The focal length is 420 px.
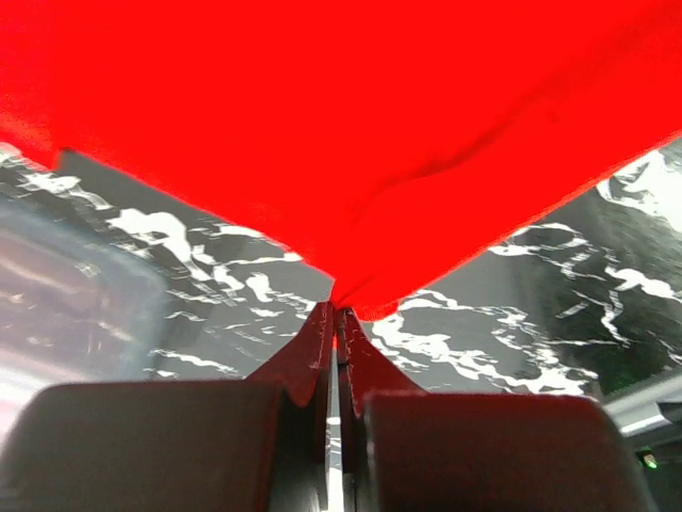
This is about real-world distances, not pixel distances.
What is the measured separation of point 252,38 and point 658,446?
0.35 metres

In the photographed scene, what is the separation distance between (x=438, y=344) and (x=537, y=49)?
0.17 metres

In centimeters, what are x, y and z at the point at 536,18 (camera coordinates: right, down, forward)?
(5.5, -6.9, 11.7)

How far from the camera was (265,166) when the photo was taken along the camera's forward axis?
6.65 inches

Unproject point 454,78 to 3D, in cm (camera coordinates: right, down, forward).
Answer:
(3.5, -5.7, 13.0)

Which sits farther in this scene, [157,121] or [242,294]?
[242,294]

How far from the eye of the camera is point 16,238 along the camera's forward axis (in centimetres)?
23.8

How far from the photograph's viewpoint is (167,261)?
0.766 feet

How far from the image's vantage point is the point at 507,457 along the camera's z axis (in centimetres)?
3.1

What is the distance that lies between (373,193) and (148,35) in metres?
0.10

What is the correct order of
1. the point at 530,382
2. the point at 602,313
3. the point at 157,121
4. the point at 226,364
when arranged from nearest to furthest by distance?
the point at 157,121
the point at 602,313
the point at 530,382
the point at 226,364

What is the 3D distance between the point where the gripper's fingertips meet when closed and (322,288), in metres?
0.08

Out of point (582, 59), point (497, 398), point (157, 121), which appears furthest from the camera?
point (157, 121)

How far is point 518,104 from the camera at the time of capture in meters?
0.13

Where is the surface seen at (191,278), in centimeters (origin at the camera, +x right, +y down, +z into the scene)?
(-8.8, 1.1, 24.1)

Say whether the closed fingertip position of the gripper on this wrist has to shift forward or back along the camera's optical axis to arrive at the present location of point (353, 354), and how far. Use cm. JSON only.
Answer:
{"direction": "back", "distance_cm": 5.4}

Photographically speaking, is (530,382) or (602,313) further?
(530,382)

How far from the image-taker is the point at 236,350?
0.29 meters

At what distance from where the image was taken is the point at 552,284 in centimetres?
20.3

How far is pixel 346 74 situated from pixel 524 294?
0.14 metres

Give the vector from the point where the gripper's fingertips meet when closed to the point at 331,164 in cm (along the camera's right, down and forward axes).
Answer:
(-0.2, -5.6, 1.1)

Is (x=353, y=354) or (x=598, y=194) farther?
(x=598, y=194)

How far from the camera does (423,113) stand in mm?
140

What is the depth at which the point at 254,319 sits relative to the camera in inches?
10.27

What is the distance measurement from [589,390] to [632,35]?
220 millimetres

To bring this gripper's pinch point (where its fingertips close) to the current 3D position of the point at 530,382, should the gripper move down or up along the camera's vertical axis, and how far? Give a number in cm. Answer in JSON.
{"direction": "down", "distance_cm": 5.9}

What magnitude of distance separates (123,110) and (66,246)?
0.375 feet
